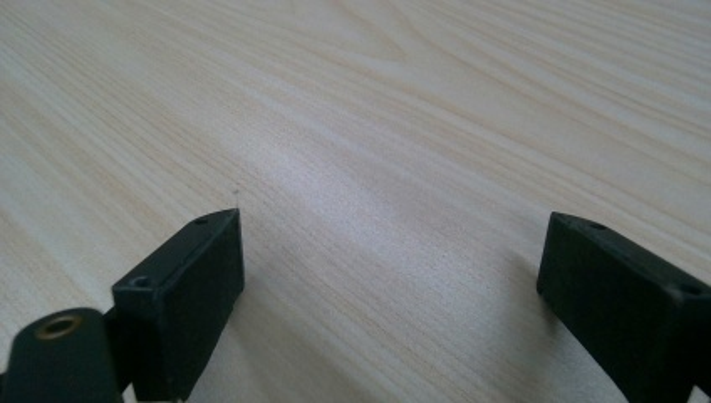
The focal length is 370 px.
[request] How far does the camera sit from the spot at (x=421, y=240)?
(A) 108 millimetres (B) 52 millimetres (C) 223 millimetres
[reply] A
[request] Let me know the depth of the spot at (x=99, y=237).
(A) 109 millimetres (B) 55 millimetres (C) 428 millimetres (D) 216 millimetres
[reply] A
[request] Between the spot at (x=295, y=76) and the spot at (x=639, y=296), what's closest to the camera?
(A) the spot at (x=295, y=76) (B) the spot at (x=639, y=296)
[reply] B
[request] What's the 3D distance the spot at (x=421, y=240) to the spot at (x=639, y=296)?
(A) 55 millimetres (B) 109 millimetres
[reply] A
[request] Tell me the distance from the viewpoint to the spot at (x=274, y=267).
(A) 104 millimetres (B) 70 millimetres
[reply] A
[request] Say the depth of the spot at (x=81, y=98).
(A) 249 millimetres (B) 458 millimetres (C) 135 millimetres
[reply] C
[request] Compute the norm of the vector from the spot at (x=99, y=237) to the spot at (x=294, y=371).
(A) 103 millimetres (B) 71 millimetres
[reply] B
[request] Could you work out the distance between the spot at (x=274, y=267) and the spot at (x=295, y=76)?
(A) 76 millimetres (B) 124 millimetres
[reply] A
